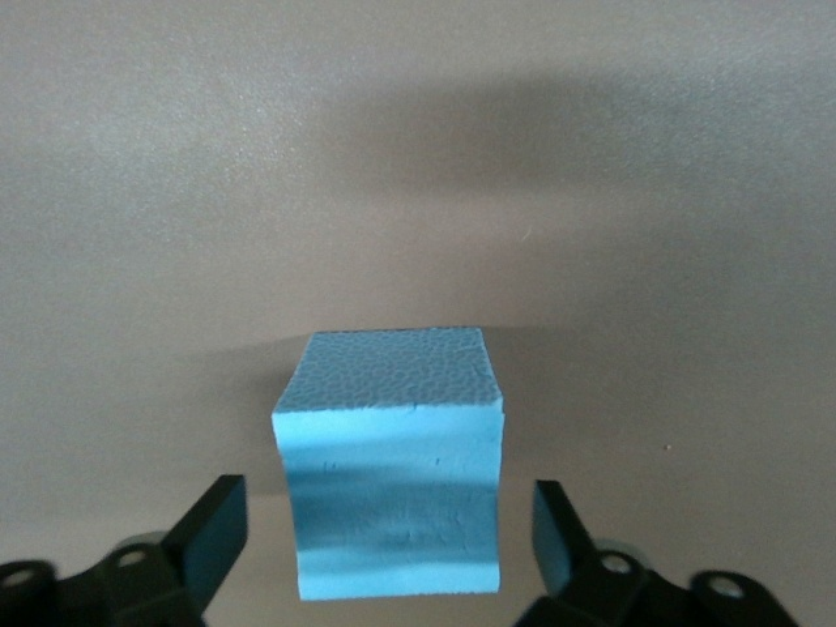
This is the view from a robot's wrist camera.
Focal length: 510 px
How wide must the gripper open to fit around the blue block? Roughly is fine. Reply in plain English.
To grasp the blue block, the gripper must open about 53 mm.

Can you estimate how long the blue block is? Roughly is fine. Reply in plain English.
In the real world, the longest dimension of the blue block is about 77 mm.

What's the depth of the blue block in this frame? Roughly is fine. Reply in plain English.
The distance from the camera to the blue block is 121 mm.

